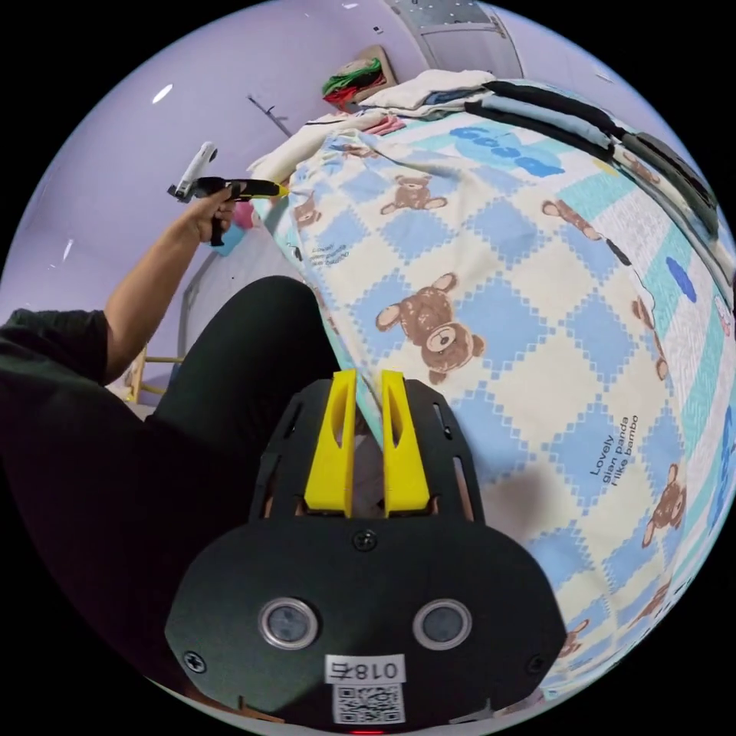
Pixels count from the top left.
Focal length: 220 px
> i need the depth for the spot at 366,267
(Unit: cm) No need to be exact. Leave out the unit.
23
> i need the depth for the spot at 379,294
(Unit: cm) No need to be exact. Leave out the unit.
21
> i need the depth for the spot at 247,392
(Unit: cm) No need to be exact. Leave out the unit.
23
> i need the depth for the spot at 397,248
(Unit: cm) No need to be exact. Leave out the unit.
22
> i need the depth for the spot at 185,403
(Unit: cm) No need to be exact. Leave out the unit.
22
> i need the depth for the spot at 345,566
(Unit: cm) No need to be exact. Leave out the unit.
4
